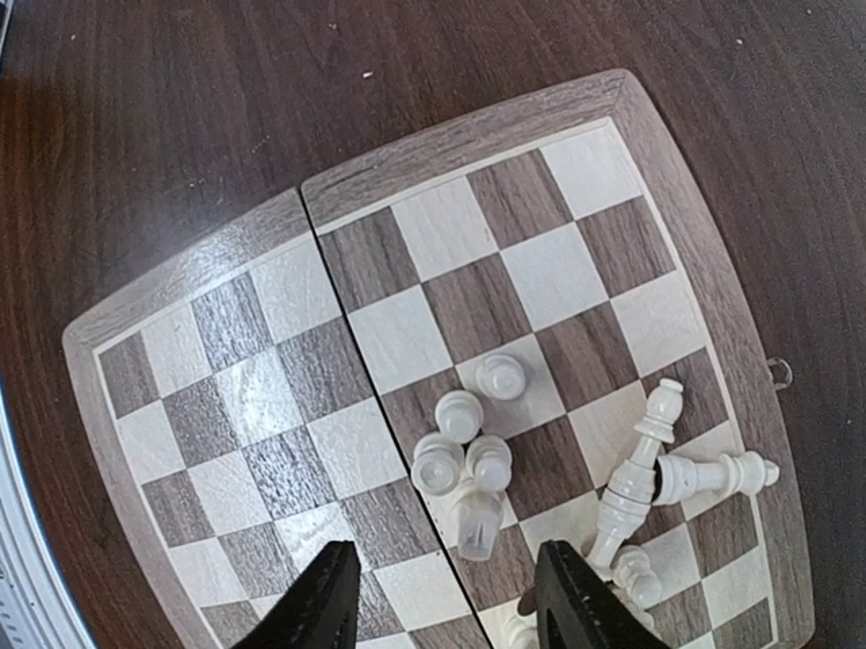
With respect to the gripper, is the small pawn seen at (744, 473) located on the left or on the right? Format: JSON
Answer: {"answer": "right"}
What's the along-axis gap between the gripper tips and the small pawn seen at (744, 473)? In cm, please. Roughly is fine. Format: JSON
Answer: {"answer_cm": 4}
